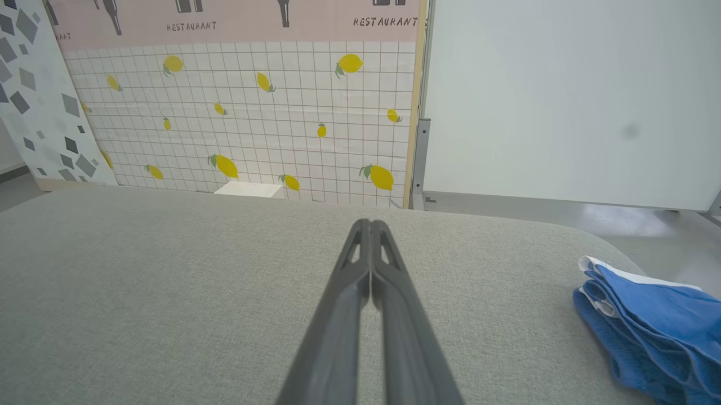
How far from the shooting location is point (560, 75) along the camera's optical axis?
34.45 inches

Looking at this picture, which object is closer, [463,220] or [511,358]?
[511,358]

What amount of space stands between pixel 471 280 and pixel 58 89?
1.585m

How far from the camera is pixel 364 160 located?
0.956 metres

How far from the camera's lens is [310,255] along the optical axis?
351mm

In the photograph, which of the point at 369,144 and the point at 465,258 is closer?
the point at 465,258

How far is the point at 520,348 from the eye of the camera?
239 millimetres

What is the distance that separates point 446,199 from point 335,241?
87.6cm

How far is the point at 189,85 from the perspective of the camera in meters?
0.938

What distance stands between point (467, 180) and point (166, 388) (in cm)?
107.8

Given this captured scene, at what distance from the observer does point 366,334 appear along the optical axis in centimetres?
24.7

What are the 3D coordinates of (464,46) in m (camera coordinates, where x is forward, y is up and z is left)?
(0.884, 0.495, -0.337)

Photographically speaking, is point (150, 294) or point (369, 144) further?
point (369, 144)

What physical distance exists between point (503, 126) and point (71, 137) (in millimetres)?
1743

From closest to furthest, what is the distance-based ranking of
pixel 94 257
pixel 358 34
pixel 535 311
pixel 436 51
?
pixel 535 311 → pixel 94 257 → pixel 358 34 → pixel 436 51

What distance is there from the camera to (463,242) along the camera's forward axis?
1.250ft

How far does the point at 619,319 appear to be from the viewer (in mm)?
226

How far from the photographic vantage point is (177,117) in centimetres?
100.4

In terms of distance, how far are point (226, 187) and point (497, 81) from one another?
103.0 centimetres

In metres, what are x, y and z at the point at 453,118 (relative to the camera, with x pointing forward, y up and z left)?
(0.994, 0.295, -0.336)

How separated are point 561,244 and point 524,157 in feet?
2.438

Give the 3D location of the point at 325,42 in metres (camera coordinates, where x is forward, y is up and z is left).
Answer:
(0.806, 0.461, 0.096)

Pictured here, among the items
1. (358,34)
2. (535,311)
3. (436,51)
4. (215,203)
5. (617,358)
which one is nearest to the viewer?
(617,358)
